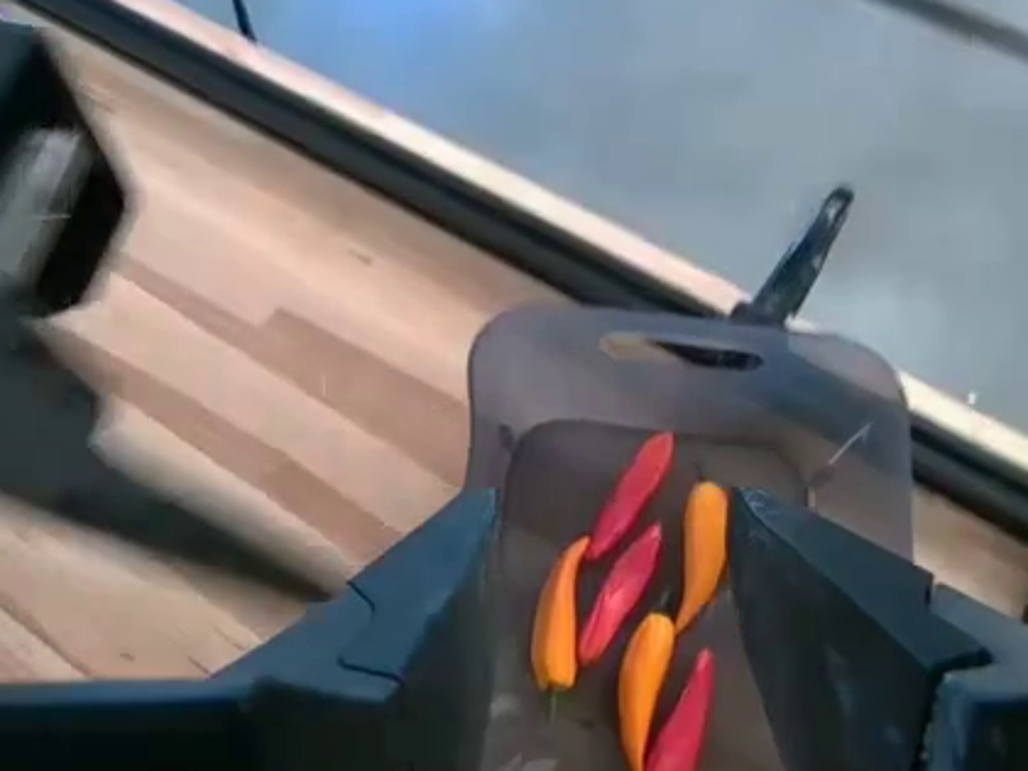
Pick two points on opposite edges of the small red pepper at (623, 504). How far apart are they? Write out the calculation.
Real size ≈ 5.8 cm
Edges: (587, 559), (669, 435)
Size in the image = √((669 - 587)² + (559 - 435)²) = 149 px
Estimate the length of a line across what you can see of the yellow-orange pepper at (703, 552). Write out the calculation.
Real size ≈ 4.8 cm
Edges: (699, 609), (709, 482)
Size in the image = √((709 - 699)² + (609 - 482)²) = 127 px
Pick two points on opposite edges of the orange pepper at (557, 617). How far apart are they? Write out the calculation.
Real size ≈ 4.8 cm
Edges: (551, 688), (563, 552)
Size in the image = √((563 - 551)² + (688 - 552)²) = 137 px
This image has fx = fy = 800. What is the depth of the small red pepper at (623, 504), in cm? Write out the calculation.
Distance from the camera = focal length · real size / size in the image = 800 · 5.8 / 149 = 31.1 cm
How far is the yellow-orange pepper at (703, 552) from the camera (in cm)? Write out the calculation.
Distance from the camera = focal length · real size / size in the image = 800 · 4.8 / 127 = 30.2 cm
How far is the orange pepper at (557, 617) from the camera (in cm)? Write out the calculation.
Distance from the camera = focal length · real size / size in the image = 800 · 4.8 / 137 = 28.0 cm
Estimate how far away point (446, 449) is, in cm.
32.6
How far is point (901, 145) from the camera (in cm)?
146.8
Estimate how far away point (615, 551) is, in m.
0.304
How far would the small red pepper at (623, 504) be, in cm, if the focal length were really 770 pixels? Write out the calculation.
Distance from the camera = focal length · real size / size in the image = 770 · 5.8 / 149 = 30.0 cm
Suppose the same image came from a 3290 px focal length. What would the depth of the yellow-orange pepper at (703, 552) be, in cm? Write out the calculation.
Distance from the camera = focal length · real size / size in the image = 3290 · 4.8 / 127 = 124.3 cm
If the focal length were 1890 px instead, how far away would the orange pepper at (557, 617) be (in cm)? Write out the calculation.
Distance from the camera = focal length · real size / size in the image = 1890 · 4.8 / 137 = 66.2 cm
